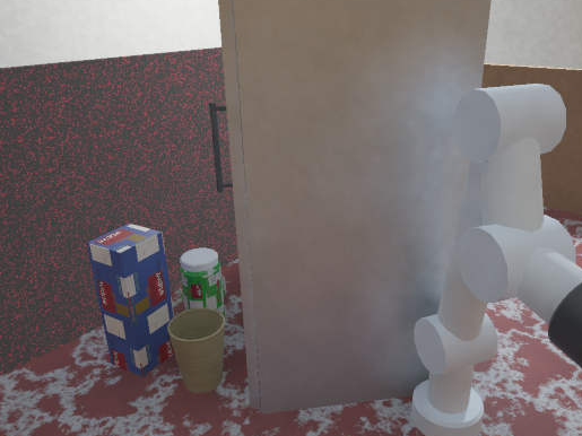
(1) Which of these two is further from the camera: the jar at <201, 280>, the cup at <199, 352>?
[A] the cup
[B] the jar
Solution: B
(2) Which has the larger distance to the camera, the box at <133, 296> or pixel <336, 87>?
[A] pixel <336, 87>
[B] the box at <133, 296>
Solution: B
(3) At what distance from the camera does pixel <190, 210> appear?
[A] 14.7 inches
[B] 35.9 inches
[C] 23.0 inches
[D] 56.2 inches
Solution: D
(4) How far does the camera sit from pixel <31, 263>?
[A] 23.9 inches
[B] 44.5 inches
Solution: B
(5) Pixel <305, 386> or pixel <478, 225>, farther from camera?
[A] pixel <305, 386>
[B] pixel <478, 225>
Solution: A
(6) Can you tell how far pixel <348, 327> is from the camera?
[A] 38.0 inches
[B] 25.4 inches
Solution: B
